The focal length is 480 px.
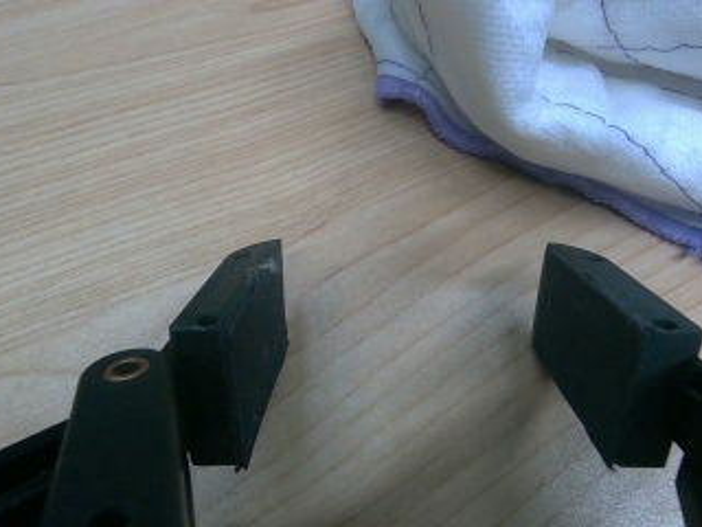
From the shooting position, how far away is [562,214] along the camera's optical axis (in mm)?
121

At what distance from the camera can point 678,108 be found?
0.103 meters

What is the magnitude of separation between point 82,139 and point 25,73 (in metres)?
0.038

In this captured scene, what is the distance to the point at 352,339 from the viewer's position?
0.107 meters

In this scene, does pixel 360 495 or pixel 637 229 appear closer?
pixel 360 495

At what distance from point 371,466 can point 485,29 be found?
3.44 inches

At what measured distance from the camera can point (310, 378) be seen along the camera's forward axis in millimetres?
103

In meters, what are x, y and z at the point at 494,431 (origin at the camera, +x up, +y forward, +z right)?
(-0.034, 0.096, 0.029)

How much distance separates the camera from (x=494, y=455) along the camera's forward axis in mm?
94

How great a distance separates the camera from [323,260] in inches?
4.59

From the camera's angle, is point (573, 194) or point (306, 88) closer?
point (573, 194)

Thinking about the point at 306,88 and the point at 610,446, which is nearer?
the point at 610,446

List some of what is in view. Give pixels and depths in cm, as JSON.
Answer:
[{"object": "cloth", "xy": [659, 121], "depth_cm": 9.9}]

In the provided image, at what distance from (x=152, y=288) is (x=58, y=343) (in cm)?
2.3

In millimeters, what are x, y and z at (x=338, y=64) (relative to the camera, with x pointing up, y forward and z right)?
(63, 151, -4)

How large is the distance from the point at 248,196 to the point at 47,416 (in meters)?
0.066

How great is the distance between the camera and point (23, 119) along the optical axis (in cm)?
14.2

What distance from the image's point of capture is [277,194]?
0.415 feet
